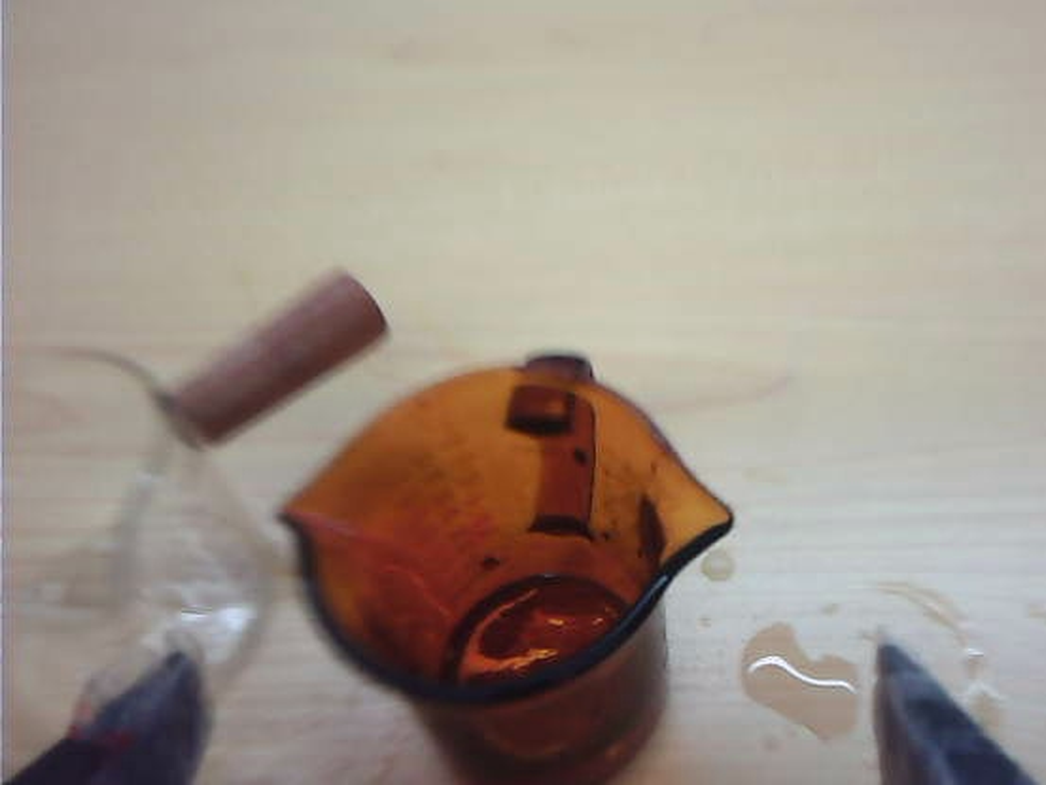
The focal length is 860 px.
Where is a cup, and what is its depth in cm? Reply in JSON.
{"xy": [505, 575], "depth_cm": 18.2}
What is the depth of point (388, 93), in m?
0.331
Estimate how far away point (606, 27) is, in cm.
35.5
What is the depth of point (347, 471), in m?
0.144
